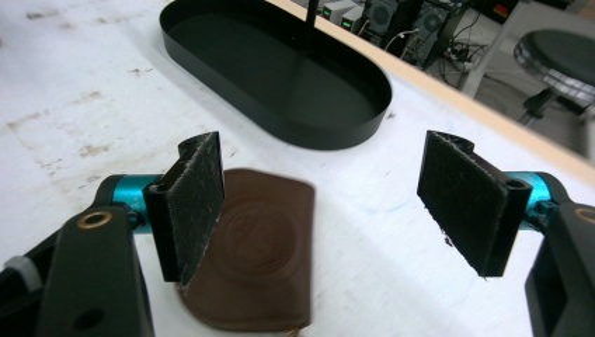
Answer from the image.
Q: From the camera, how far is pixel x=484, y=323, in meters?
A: 0.203
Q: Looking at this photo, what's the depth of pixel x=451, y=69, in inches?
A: 68.1
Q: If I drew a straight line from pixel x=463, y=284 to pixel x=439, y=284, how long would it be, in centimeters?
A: 1.9
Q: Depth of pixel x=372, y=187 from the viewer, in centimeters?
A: 26.6
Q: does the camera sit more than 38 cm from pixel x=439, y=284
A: No.
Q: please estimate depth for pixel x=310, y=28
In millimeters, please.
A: 367
